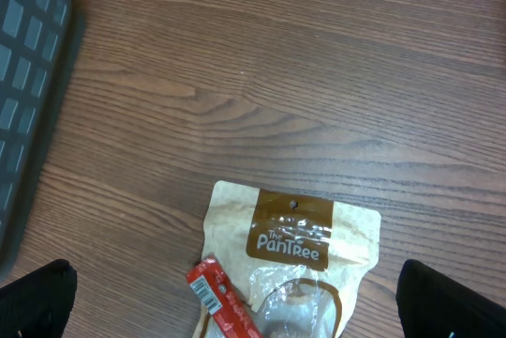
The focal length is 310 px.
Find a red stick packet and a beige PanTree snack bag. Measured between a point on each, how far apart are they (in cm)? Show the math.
Red stick packet: at (208, 280), depth ≈ 27.8 cm
Beige PanTree snack bag: at (291, 243), depth ≈ 27.7 cm
Offset across the image ≈ 8.3 cm
Depth offset = 27.8 - 27.7 = 0.1 cm
Straight-line distance = √(offset across the image² + depth offset²) = √(8.3² + 0.1²) = 8.3 cm
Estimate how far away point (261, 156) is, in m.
0.298
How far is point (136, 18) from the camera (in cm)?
33.3
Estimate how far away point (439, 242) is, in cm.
26.7
